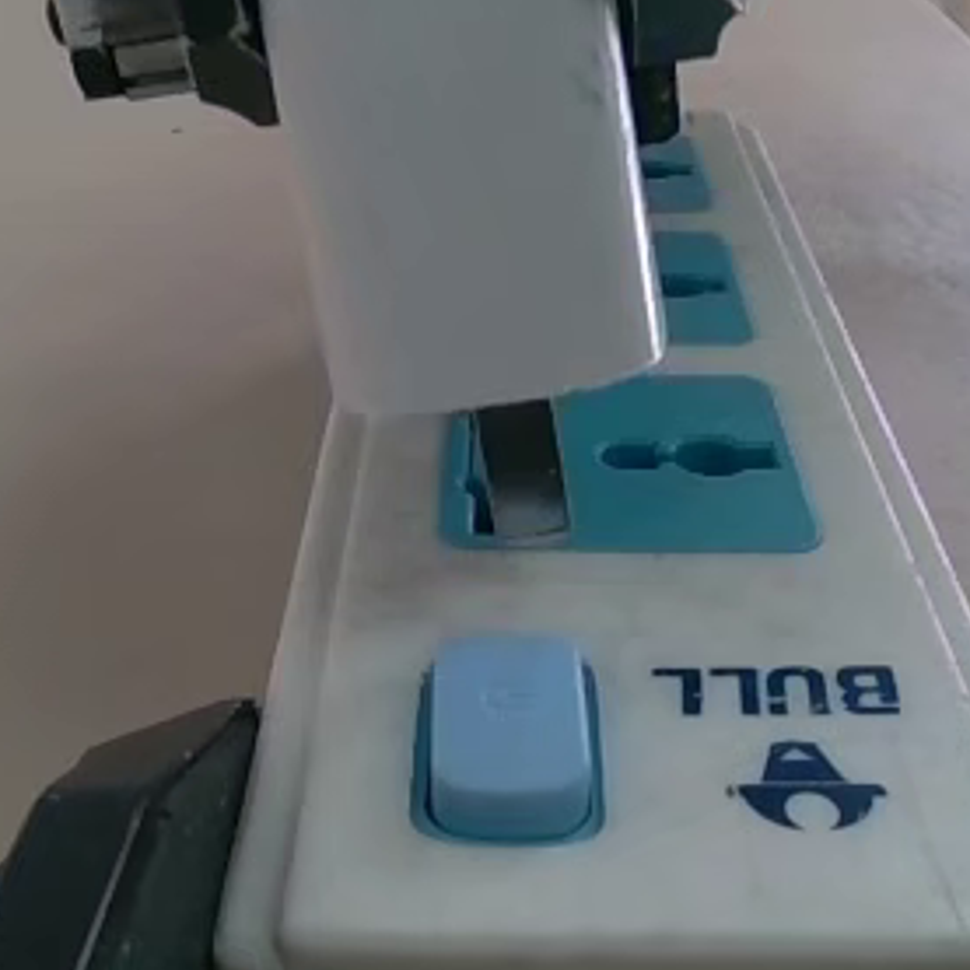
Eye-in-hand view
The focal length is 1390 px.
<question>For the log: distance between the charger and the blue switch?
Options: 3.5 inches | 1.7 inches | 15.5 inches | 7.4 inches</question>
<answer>1.7 inches</answer>
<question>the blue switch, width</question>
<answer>0.5 inches</answer>
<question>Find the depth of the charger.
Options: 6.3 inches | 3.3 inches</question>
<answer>3.3 inches</answer>
